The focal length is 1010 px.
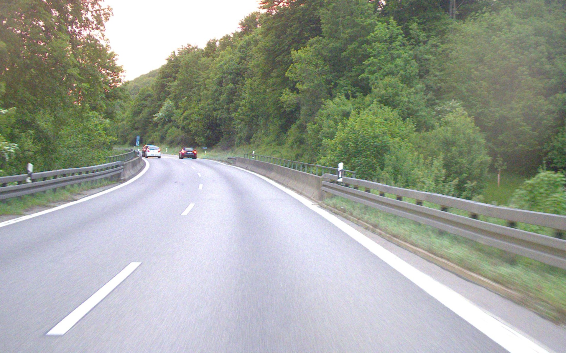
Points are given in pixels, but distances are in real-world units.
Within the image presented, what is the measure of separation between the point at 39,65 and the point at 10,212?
92.8ft

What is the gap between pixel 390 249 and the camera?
17.5 metres

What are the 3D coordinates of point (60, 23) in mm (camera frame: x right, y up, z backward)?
(-11440, 7719, -52330)

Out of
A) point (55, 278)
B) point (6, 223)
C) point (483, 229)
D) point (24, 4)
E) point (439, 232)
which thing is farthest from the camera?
point (24, 4)

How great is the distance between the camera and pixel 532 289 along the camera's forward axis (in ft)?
36.1

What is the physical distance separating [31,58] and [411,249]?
35855 mm

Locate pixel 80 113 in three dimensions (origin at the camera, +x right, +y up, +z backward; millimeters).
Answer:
(-11492, 3421, -57985)

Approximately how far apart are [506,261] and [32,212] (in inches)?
627

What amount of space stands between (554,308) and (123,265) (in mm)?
6757

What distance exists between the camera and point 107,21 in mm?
60228

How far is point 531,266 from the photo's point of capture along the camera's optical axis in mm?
12674

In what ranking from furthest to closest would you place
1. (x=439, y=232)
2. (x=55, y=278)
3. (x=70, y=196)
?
(x=70, y=196) > (x=439, y=232) > (x=55, y=278)

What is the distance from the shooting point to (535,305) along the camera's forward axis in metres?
10.7

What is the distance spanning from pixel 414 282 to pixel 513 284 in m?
1.51

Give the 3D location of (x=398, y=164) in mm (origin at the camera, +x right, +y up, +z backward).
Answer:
(7514, 510, -64573)

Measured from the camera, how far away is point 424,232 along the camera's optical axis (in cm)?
1807

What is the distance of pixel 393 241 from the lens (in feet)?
61.7

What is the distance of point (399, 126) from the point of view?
68367 mm

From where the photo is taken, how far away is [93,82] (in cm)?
5117

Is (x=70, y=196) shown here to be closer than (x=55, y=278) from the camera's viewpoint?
No

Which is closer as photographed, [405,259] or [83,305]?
[83,305]

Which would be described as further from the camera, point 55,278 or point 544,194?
point 544,194

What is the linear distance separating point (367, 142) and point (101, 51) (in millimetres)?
18045
